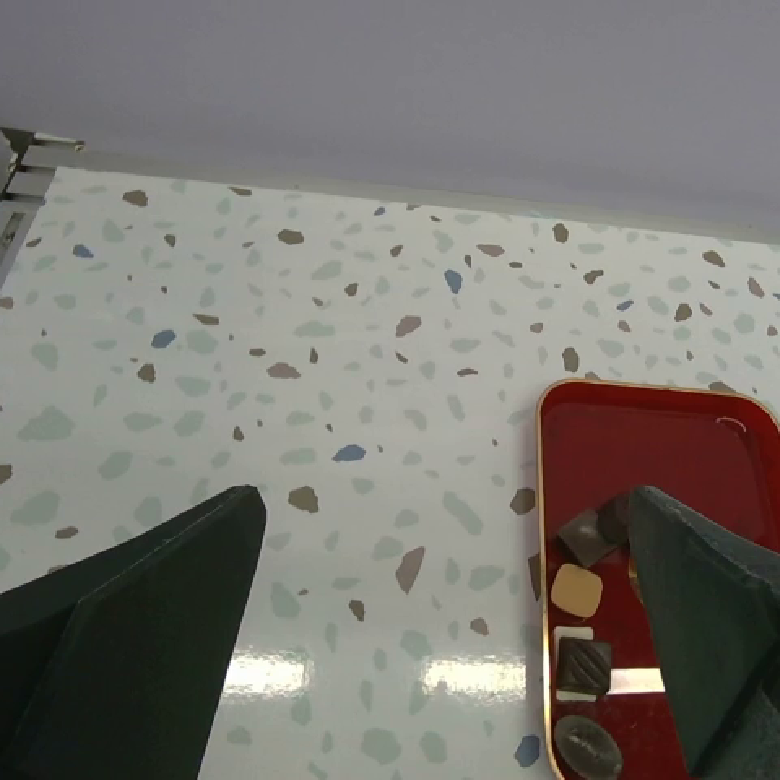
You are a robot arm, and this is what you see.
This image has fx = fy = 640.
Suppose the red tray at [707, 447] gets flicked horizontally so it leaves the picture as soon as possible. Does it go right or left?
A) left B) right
B

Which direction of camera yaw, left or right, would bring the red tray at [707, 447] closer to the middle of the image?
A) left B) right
B

